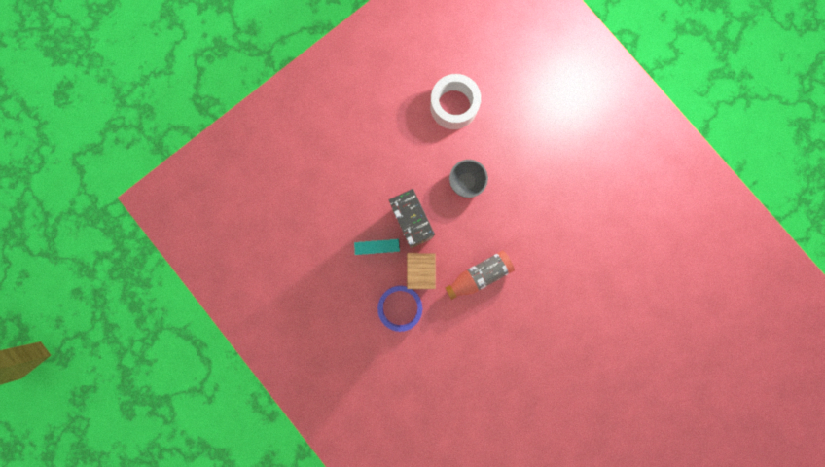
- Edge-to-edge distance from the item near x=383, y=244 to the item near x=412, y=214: 1.4 cm
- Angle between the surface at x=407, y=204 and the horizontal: 0 deg
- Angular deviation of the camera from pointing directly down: 4 deg
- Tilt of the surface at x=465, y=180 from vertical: 89 deg
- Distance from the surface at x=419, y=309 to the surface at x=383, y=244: 15.9 cm
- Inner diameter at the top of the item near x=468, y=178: 7.5 cm
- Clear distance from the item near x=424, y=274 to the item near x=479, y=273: 2.7 cm
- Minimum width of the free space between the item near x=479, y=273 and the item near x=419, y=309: 5.8 cm
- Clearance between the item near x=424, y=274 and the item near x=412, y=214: 1.3 cm
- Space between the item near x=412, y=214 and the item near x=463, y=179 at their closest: 8.4 cm
